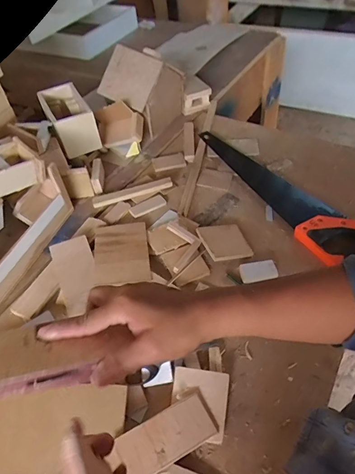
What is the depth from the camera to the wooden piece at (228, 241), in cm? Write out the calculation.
Opposite edges: (196, 230), (253, 254)
True size across the line of sight ~ 11.7 cm
Size in the image = sqrt((253 - 196)**2 + (254 - 230)**2) = 62 px
Focal length ~ 360 px
Depth = focal length * true size / size in the image = 360 * 11.7 / 62 = 67.9 cm
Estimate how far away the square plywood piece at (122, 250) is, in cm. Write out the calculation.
Opposite edges: (121, 224), (121, 285)
True size across the line of sight ~ 11.5 cm
Size in the image = 285 - 224 = 61 px
Depth = focal length * true size / size in the image = 360 * 11.5 / 61 = 67.9 cm
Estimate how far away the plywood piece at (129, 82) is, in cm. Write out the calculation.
Opposite edges: (136, 50), (114, 101)
True size across the line of sight ~ 13.7 cm
Size in the image = sqrt((136 - 114)**2 + (101 - 50)**2) = 56 px
Depth = focal length * true size / size in the image = 360 * 13.7 / 56 = 88.1 cm
